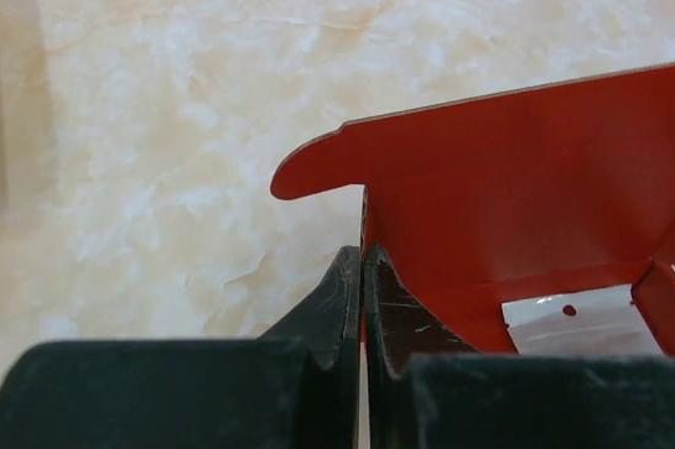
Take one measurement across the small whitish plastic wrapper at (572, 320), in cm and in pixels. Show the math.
True size ≈ 6.1 cm
Endpoints: (505, 320), (642, 320)
Size in the image = 642 − 505 = 137 px
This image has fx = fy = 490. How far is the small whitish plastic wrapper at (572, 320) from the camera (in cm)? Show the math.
Distance = focal length × true size / size in the image = 490 × 6.1 / 137 = 21.8 cm
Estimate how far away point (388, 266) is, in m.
0.123
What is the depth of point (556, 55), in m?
0.316
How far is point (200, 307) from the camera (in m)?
0.233
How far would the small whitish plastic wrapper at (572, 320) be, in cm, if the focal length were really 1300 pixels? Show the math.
Distance = focal length × true size / size in the image = 1300 × 6.1 / 137 = 57.9 cm
